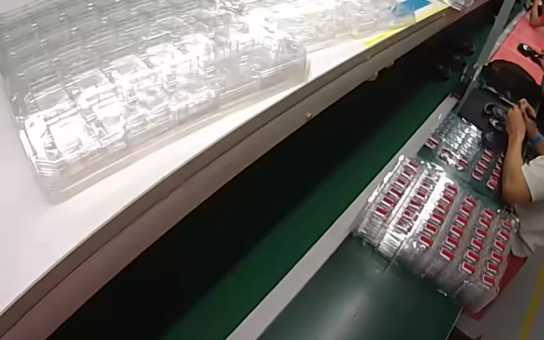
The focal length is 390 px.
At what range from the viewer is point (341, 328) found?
66.2 cm

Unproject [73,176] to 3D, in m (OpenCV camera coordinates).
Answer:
(-0.141, 0.001, 0.245)

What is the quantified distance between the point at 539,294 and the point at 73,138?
7.453ft

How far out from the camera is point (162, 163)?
0.27 meters

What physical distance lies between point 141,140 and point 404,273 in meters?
0.68

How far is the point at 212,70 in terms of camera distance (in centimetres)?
32.4

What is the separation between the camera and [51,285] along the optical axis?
0.698ft

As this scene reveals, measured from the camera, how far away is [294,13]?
43.6 cm

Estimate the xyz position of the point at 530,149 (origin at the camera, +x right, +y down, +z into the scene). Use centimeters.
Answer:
(98.2, -10.4, 123.1)

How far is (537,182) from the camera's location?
2.817 feet

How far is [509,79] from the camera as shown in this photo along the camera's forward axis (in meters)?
1.47

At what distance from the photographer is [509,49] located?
1.77 meters

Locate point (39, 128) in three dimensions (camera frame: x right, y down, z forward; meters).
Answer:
(-0.181, -0.037, 0.258)

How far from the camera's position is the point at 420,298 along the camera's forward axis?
2.397ft
